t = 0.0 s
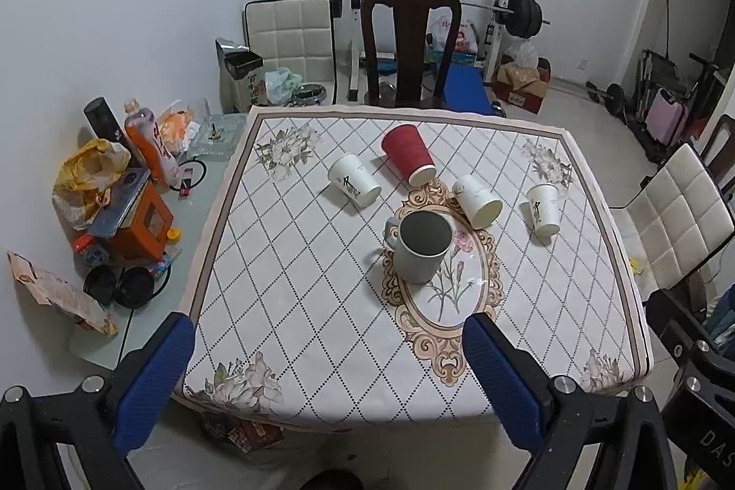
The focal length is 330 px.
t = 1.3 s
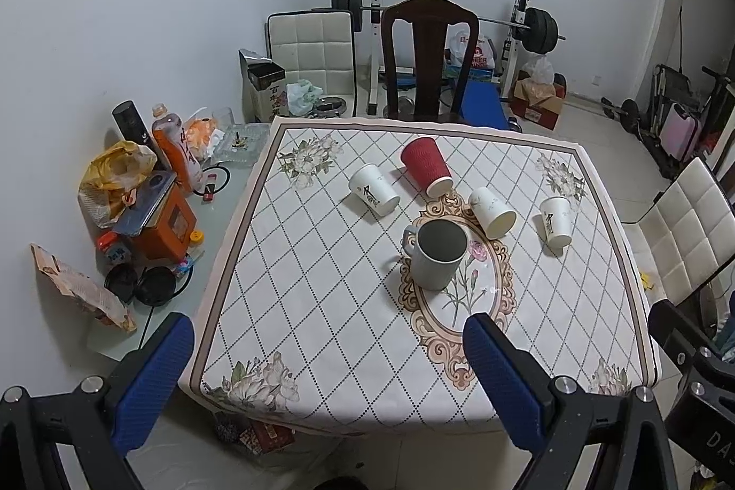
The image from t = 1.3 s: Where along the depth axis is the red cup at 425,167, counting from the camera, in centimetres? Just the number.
64.3
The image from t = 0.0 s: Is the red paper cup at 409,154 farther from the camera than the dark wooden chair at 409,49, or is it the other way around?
dark wooden chair
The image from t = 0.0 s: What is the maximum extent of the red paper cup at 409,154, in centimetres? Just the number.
13.1
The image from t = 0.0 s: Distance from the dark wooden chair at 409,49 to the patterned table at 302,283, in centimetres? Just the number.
114.7
